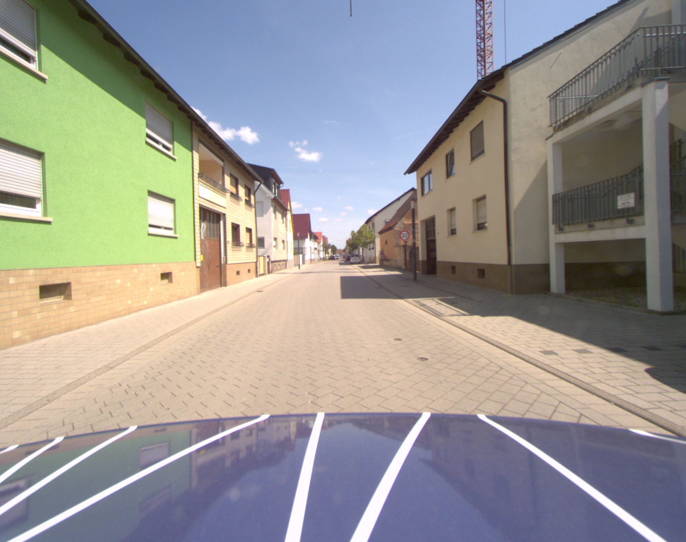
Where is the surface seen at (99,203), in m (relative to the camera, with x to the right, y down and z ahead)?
(-6.11, -1.68, 7.34)

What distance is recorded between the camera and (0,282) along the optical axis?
16.3 ft

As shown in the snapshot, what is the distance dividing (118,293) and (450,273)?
45.9 feet

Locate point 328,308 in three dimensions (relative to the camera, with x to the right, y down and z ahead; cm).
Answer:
(-47, 110, 923)

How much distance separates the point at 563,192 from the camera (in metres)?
9.62

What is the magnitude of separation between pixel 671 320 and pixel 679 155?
250 inches

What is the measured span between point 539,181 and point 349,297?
7.19 metres

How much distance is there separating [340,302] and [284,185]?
1089 inches

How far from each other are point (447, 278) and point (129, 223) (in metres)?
14.2

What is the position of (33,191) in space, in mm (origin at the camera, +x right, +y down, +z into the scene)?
(-6130, -1561, 5689)

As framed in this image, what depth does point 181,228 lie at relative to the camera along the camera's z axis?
11.5 m

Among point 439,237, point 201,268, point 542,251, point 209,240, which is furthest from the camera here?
point 439,237

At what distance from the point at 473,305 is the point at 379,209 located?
123 ft

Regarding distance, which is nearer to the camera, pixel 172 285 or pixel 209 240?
pixel 172 285

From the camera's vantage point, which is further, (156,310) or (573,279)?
(573,279)

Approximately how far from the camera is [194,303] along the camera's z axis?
11.3m

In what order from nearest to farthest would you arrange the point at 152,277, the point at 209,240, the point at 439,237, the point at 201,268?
the point at 152,277
the point at 201,268
the point at 209,240
the point at 439,237

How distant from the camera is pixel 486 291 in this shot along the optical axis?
11.8m

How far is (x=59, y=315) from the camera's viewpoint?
616 centimetres

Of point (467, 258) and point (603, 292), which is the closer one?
point (603, 292)

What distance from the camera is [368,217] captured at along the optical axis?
48465 millimetres

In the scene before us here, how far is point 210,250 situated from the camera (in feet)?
48.9

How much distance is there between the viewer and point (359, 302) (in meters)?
10.3
